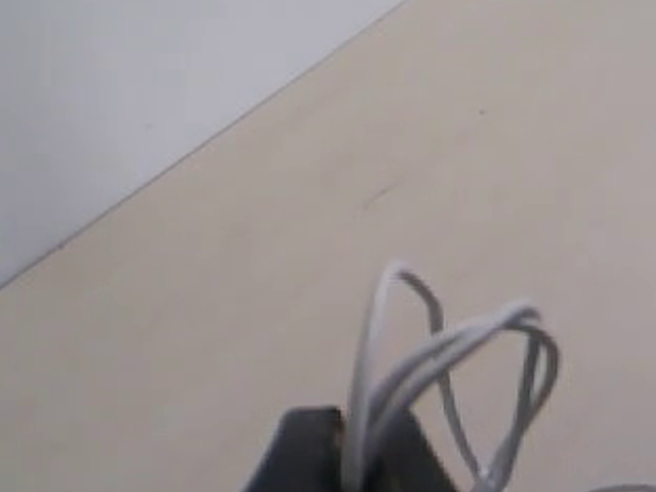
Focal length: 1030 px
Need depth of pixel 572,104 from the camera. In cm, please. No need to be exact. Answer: 77 centimeters.
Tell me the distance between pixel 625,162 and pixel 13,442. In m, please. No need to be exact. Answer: 0.44 meters.
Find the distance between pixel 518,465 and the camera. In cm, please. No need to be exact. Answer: 55 centimeters.
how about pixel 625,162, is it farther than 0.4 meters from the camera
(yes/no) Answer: Yes.
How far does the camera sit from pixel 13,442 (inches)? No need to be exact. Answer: 23 inches.
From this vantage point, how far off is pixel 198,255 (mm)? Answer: 688 millimeters.
